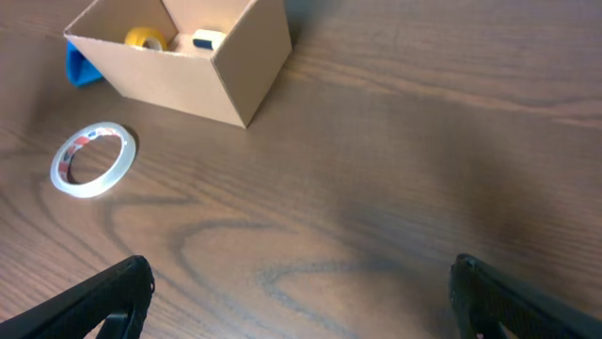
Along where the gripper points, the separation between its tips and the box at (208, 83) is 22.5cm.
In the left-right direction, the box is displaced from the claw by 8.7cm to the left.
The forward offset of the yellow tape roll from the gripper's fingertips along the approach axis is 34.2cm.
